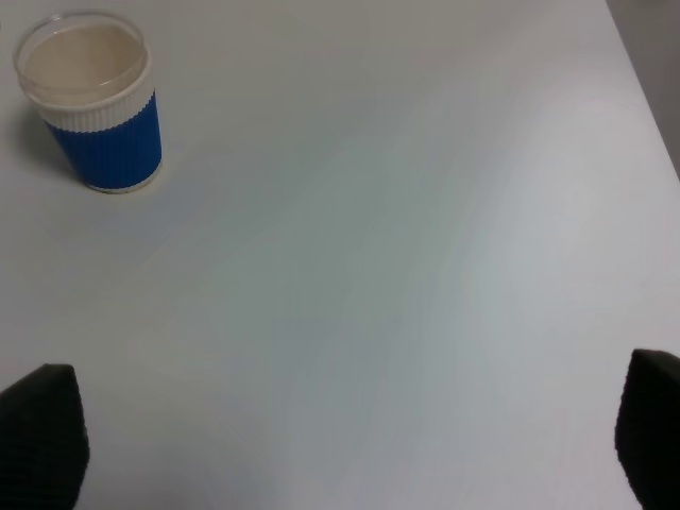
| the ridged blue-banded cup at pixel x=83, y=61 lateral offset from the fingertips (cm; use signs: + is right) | -15 |
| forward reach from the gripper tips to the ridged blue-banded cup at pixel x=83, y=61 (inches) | 12 |
